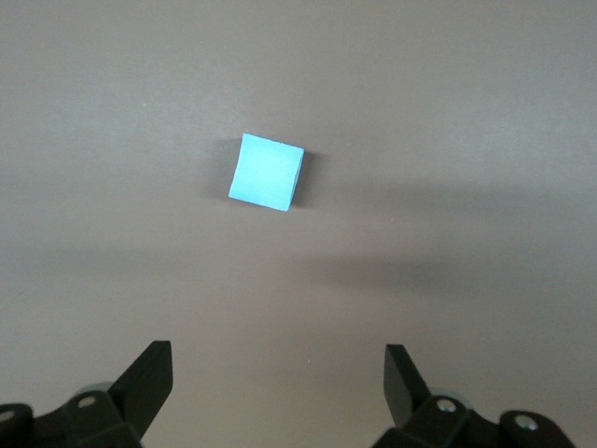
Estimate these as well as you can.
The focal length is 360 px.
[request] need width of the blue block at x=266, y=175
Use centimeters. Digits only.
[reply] 5.7
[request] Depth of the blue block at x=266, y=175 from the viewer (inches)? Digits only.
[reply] 13.1
